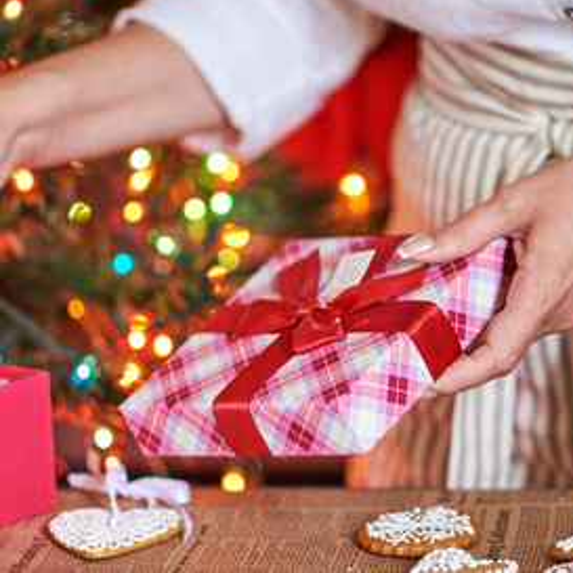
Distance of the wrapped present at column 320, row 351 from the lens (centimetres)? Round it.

I'd say 87 centimetres.

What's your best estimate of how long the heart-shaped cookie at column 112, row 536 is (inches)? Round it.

Approximately 3 inches.

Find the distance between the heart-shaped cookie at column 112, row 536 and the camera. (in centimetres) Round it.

Its depth is about 90 centimetres.

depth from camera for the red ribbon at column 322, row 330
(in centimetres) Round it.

Roughly 87 centimetres.

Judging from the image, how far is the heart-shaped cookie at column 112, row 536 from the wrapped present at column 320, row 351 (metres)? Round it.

Close to 0.15 metres.

